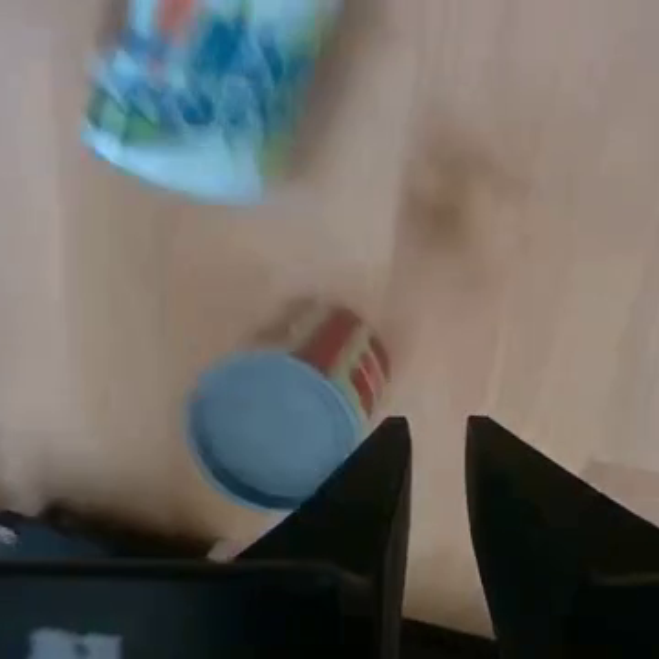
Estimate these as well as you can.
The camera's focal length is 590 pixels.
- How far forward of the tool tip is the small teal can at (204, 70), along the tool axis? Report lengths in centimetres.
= 7.9
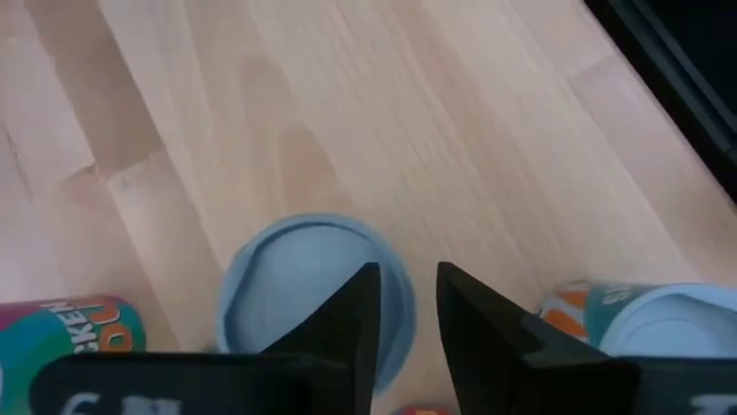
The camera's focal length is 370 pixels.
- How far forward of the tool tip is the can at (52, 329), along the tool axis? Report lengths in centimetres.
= 4.3
